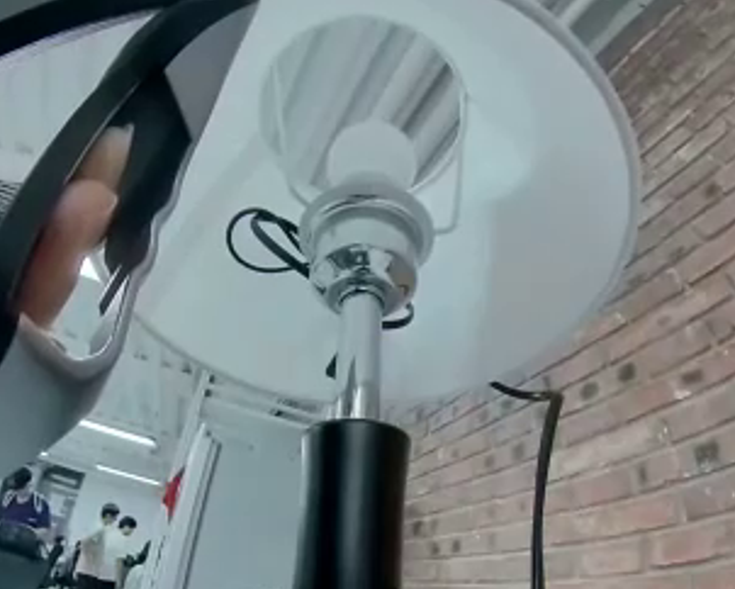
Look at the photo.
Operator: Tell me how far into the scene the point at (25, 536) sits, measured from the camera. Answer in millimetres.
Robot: 1397 mm.
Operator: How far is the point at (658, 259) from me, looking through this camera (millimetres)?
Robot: 611 mm.
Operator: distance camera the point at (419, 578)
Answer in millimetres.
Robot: 726 mm.
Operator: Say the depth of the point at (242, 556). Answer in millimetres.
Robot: 636 mm.
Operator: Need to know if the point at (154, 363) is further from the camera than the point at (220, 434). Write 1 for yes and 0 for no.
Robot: 1
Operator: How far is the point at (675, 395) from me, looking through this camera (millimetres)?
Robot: 470 mm.
